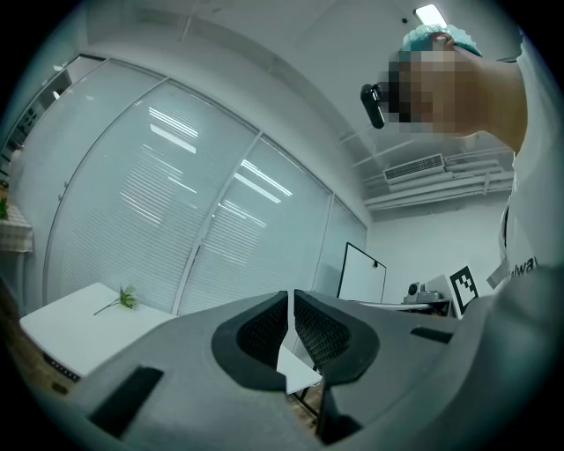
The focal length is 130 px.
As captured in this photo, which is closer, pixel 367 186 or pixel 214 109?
pixel 214 109

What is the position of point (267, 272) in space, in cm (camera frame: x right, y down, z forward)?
(-13.8, 39.1, 107.0)

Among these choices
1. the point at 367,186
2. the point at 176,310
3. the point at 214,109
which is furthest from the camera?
the point at 367,186

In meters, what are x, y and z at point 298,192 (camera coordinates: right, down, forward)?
(0.150, -0.353, 1.371)

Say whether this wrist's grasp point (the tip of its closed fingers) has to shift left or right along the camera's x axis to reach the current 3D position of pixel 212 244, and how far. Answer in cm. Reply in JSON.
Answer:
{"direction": "left", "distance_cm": 50.1}

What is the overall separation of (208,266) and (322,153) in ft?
6.067

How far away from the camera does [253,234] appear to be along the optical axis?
1.037 meters

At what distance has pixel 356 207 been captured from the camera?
204.7 cm

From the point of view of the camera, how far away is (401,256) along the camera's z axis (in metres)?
1.747

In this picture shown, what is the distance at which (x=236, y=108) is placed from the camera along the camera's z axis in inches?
39.54

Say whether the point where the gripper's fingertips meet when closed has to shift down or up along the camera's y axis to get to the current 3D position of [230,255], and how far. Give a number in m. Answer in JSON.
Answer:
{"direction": "down", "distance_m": 0.159}

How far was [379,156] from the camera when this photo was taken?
189.1 centimetres

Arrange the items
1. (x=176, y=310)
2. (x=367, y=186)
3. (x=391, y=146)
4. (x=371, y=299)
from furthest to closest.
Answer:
(x=367, y=186) → (x=391, y=146) → (x=371, y=299) → (x=176, y=310)

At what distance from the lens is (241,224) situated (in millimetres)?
987

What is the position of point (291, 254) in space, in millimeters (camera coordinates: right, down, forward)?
(68, 266, 1230)

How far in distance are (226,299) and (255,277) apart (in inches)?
10.66

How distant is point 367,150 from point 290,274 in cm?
230.0

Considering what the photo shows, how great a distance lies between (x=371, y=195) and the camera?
7.943 feet

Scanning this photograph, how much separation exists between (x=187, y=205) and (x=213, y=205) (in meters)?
0.180

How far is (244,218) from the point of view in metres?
1.009

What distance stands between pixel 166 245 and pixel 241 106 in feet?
4.618

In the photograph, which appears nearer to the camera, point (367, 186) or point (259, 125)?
point (259, 125)

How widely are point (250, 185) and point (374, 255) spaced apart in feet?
7.659

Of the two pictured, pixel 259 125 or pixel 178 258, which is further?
pixel 259 125

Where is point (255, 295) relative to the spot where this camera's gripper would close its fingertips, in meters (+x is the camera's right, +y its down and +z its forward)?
(-0.239, 0.506, 0.871)

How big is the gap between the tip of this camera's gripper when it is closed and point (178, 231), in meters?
0.922

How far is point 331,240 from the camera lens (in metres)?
1.598
